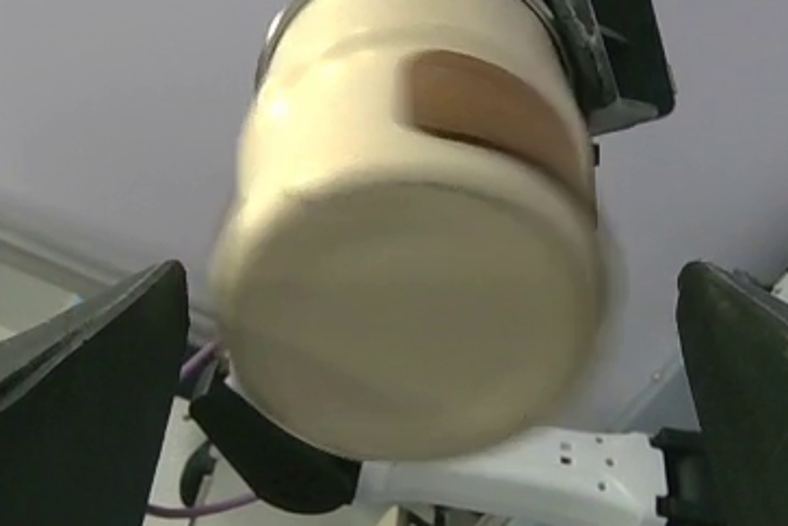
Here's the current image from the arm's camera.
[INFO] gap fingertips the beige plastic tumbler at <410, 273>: 0.031 m
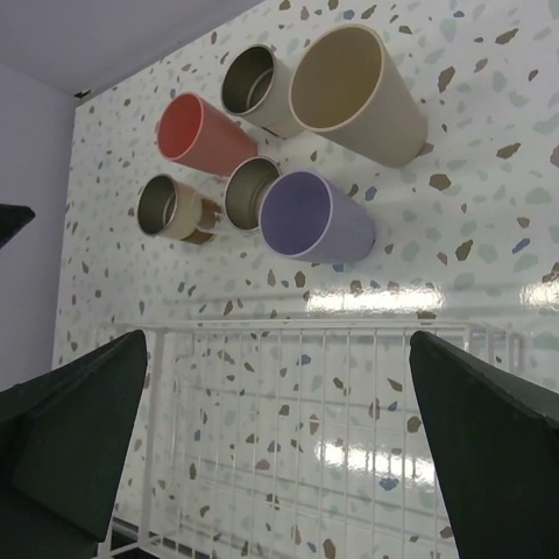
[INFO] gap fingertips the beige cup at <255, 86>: 0.447 m
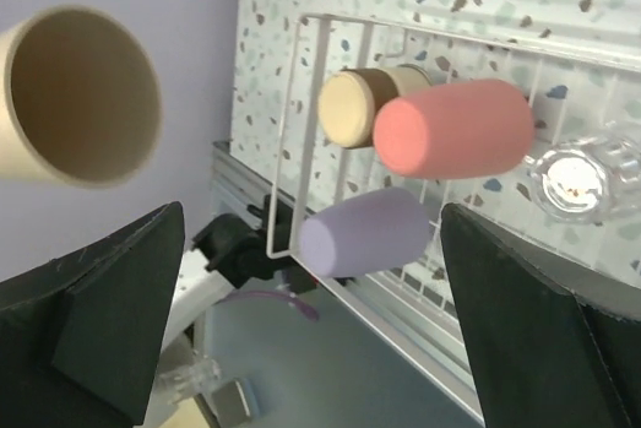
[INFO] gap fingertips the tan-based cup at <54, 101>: 0.195 m
